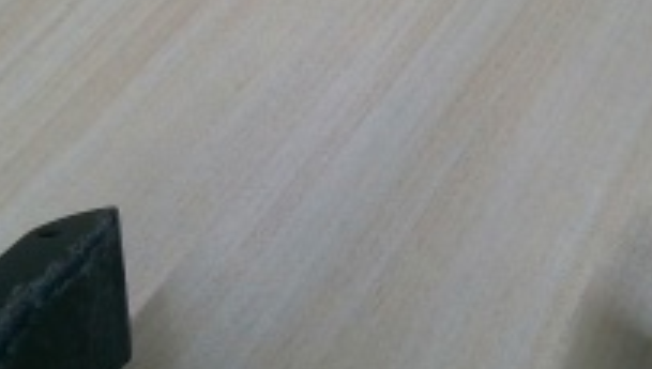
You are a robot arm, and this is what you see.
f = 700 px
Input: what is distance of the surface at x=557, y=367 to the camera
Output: 10.3 centimetres
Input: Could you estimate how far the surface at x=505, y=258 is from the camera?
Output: 11.2 centimetres
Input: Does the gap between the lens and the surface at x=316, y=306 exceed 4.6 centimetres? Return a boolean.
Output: True
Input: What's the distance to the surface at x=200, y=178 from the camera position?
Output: 11.9 centimetres
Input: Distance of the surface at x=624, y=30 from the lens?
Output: 13.4 centimetres
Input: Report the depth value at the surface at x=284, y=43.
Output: 13.3 centimetres
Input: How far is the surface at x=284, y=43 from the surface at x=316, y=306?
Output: 5.2 centimetres
